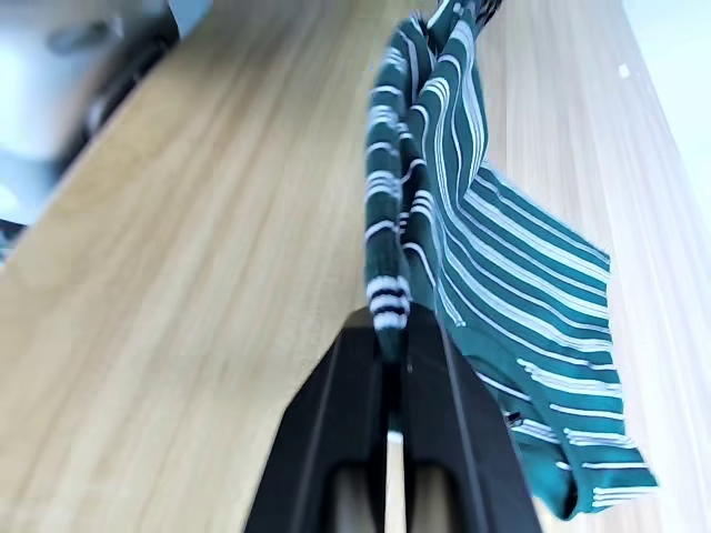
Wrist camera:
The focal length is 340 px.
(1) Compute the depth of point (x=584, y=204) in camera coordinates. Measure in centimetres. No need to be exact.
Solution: The depth is 36 cm.
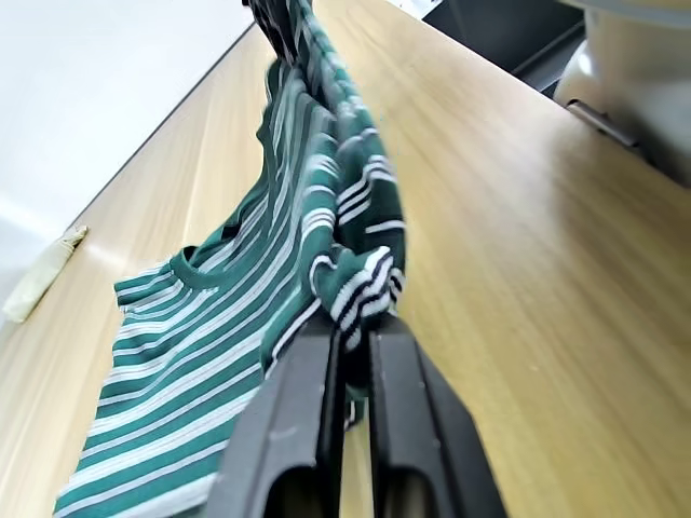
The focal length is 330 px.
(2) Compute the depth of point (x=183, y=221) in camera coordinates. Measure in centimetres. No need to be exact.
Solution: The depth is 39 cm.
